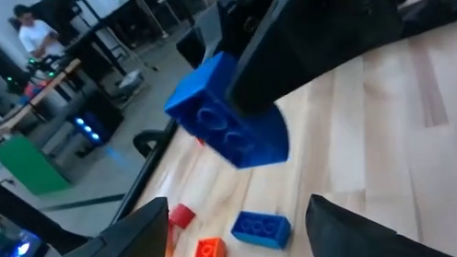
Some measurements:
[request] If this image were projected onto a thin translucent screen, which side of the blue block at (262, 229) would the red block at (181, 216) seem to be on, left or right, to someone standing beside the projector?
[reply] Left.
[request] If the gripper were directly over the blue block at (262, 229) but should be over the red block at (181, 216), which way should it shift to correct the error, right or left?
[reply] Left.
